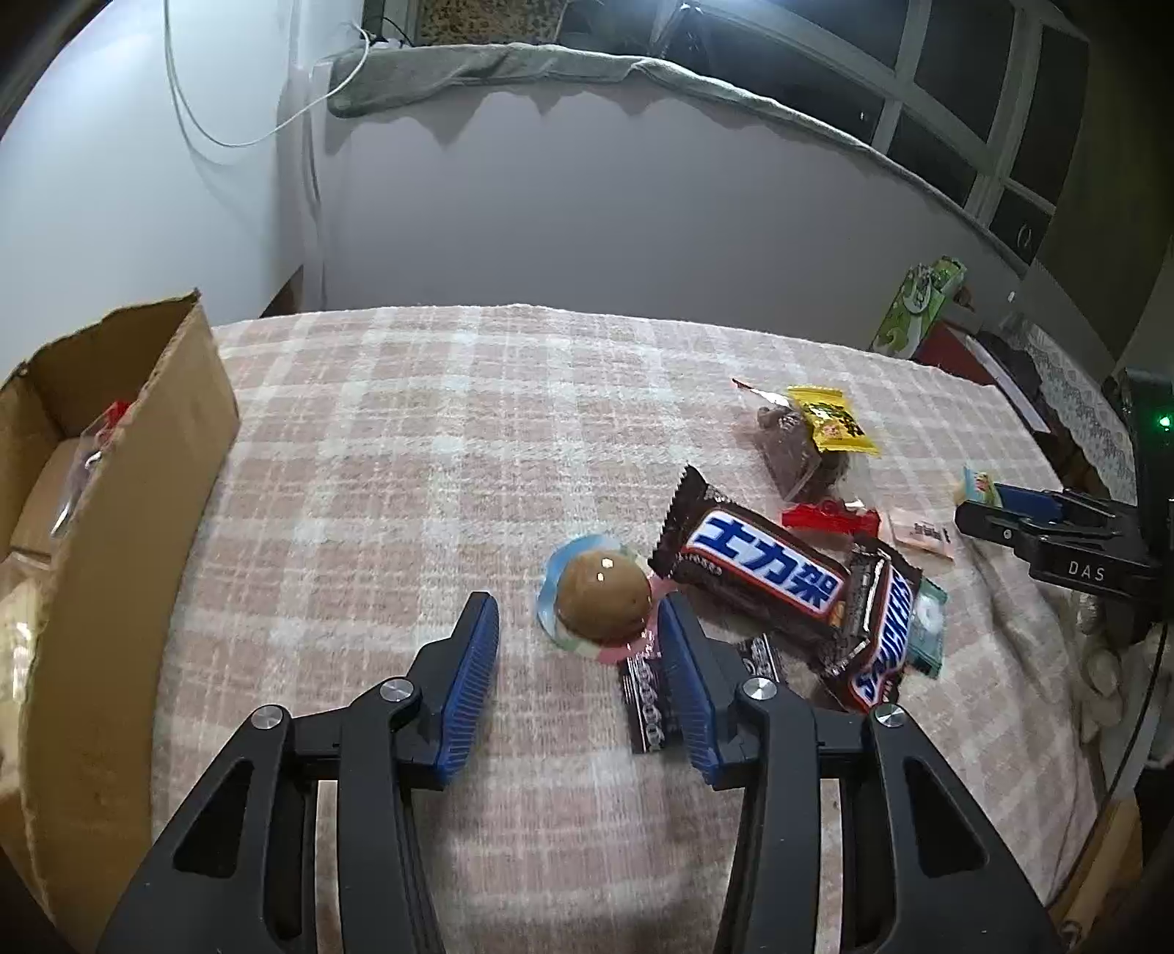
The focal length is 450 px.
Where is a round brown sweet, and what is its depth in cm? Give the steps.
Position in the image: (605, 594)
Edge pixels: (589, 640), (618, 552)
Span in the image = √((618 − 589)² + (640 − 552)²) = 93 px
Physical span ≈ 2.7 cm
Distance from the camera = focal length × physical span / span in the image = 450 × 2.7 / 93 = 13.1 cm
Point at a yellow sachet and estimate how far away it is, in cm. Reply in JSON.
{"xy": [825, 409], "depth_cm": 16.3}
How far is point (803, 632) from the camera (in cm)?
12.6
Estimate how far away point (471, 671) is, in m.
0.090
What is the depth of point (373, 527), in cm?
14.1
